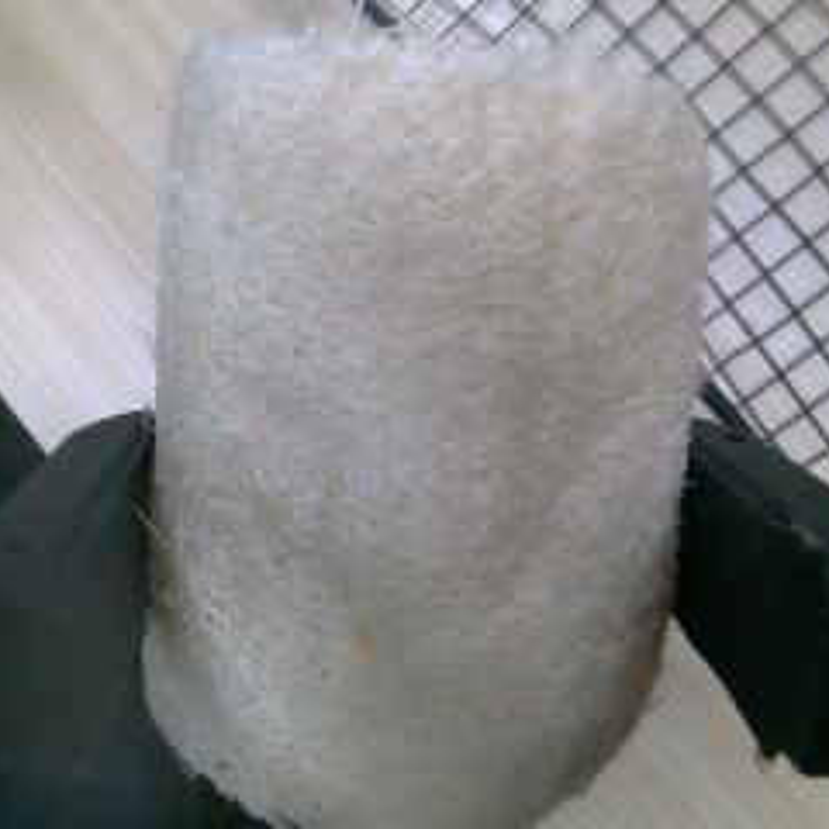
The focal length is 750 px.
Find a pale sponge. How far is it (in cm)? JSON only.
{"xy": [433, 243], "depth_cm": 6.4}
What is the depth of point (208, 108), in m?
0.07
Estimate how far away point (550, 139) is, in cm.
6.4
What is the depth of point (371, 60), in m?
0.06
